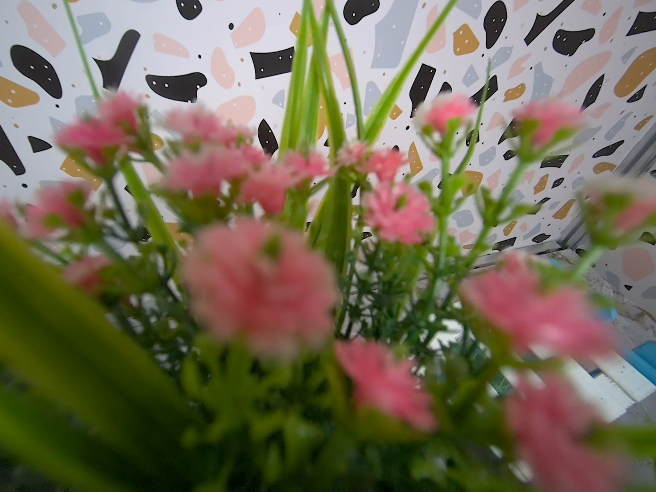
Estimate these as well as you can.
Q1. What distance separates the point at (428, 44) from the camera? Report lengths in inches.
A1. 13.7 in.

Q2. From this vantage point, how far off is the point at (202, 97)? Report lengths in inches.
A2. 11.9 in.

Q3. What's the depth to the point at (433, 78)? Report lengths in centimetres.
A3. 37.7 cm.

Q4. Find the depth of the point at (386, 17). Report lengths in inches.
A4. 12.5 in.

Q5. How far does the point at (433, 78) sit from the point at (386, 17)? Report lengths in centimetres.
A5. 9.8 cm.

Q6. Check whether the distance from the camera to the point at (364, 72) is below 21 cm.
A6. No.

